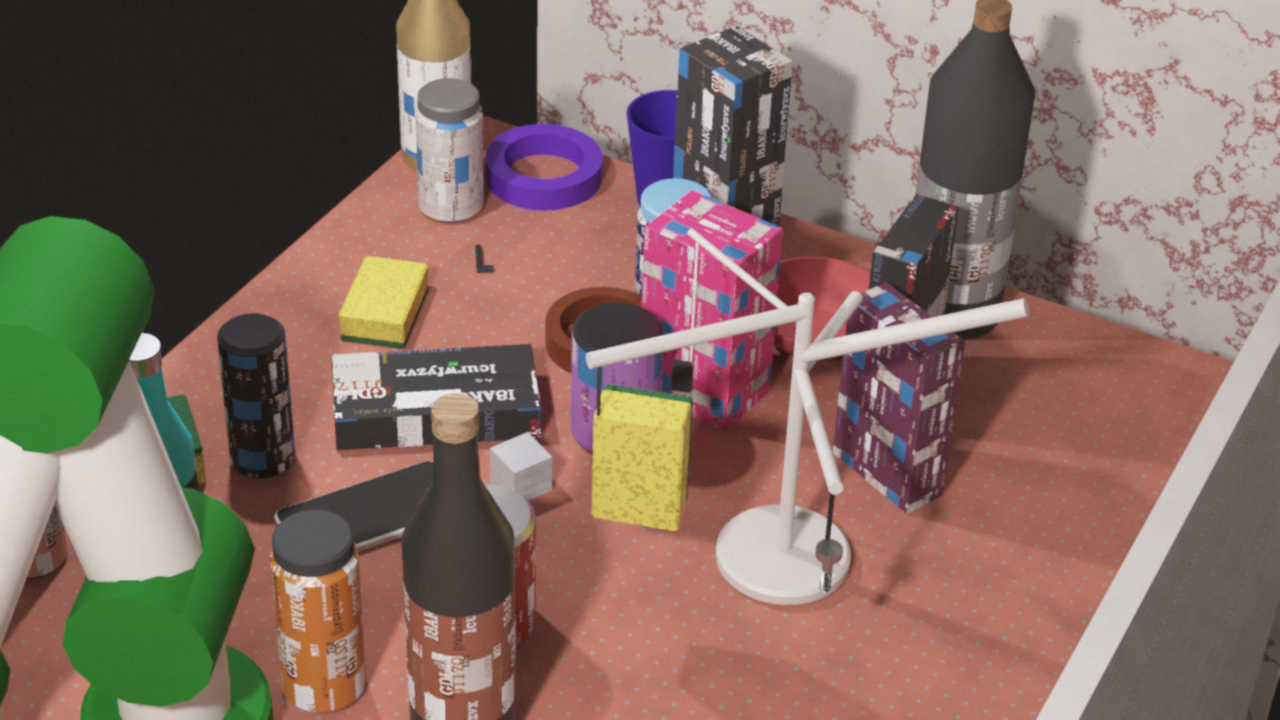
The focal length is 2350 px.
Of the jar @ (449,150) and the plug @ (682,378), the one in front from the camera's view is the plug.
The picture puts the hex key @ (479,261) at a depth of 2.1 m.
The distance from the camera to the point at (826,574) is 1.6 m.
Between the point at (583,139) and the point at (893,507), the one lying at greater depth is the point at (583,139).
The distance between the lens and the point at (924,308) is 1.9 m.
The straight-line distance between the hex key @ (479,261) and the jar @ (449,150) is 0.1 m.
Between the point at (990,40) and the point at (1206,190), the one more in the foreground is the point at (990,40).
